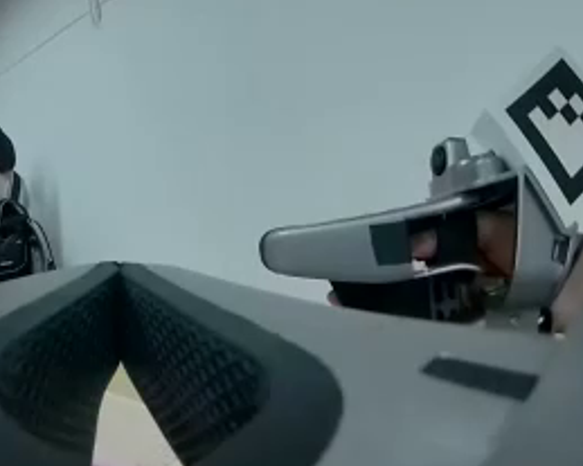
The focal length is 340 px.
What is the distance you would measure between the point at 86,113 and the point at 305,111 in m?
1.024

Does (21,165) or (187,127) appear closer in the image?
(187,127)

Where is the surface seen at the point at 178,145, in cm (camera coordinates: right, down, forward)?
(-39.1, -30.4, 117.6)

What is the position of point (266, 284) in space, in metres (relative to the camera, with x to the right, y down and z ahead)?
(-0.072, 0.159, 1.136)

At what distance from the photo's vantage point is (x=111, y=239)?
1336mm

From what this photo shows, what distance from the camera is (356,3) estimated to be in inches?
36.52

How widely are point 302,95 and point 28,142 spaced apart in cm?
157.1

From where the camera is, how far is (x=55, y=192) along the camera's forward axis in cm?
144.2

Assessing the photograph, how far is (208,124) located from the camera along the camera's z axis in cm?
112.8

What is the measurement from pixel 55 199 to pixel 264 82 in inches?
47.57

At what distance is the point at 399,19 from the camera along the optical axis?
904 millimetres

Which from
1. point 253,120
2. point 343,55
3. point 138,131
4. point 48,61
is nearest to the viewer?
point 343,55

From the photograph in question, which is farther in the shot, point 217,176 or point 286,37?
point 217,176

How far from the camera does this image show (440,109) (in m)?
0.924

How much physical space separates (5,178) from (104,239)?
0.530m

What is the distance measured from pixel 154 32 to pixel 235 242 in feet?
2.924

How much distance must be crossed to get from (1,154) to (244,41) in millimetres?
1160

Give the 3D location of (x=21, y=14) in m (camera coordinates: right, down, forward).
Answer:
(-1.737, -1.405, 1.450)

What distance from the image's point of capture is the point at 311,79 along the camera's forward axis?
1006 mm

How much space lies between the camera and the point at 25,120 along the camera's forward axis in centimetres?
149.2

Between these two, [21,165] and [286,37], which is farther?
[21,165]

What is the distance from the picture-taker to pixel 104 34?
1.227 m

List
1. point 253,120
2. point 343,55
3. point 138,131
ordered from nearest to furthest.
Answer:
point 343,55, point 253,120, point 138,131
